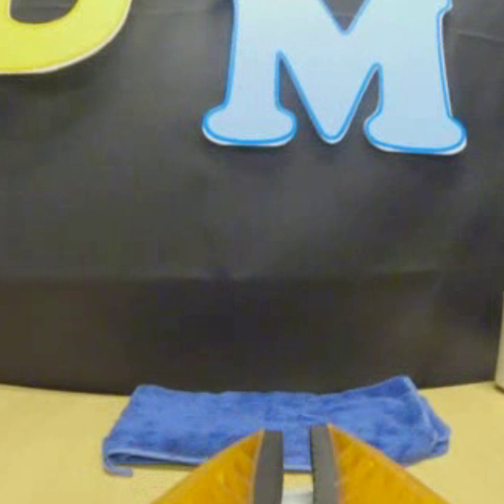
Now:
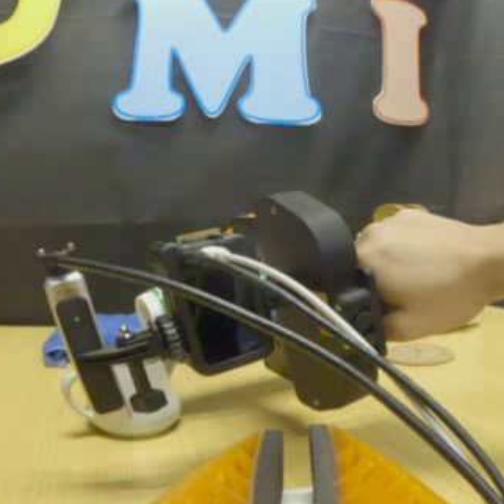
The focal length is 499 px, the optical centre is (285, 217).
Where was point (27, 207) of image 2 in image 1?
[90, 252]
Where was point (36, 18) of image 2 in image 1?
[104, 11]
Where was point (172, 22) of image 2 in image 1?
[278, 20]
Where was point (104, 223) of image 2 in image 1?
[188, 277]
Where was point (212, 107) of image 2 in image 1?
[330, 129]
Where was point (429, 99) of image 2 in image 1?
out of view
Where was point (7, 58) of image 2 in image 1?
[67, 61]
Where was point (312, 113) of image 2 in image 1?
[454, 139]
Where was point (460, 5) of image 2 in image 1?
out of view
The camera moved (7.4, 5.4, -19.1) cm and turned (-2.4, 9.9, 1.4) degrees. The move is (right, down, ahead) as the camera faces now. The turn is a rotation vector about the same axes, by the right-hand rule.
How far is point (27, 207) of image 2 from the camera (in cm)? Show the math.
In image 1: (90, 252)
Lens distortion: too large to triangulate
Depth by eye: about 76.3 cm
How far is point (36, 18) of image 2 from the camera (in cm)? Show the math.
In image 1: (104, 11)
Lens distortion: too large to triangulate
Depth by eye: about 76.6 cm
